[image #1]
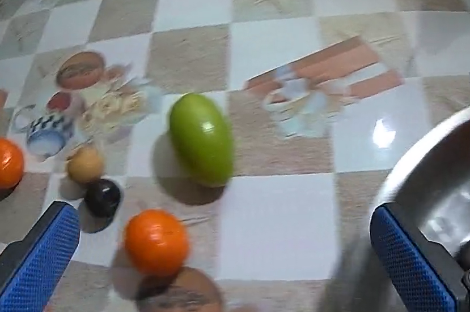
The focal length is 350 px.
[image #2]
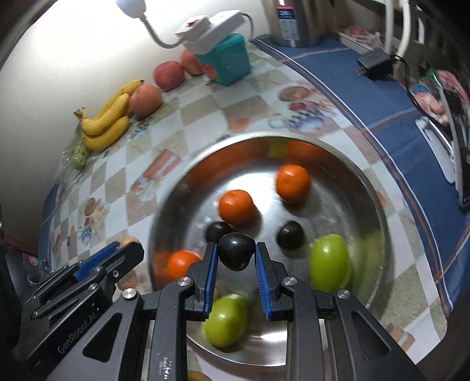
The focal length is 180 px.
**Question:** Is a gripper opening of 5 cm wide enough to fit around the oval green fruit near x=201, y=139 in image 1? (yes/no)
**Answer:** yes

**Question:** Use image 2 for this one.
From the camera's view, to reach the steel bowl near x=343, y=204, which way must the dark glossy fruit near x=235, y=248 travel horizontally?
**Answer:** right

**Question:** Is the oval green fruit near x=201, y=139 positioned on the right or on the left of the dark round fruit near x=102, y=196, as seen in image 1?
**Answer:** right

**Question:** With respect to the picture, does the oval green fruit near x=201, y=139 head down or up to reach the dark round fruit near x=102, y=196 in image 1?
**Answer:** down

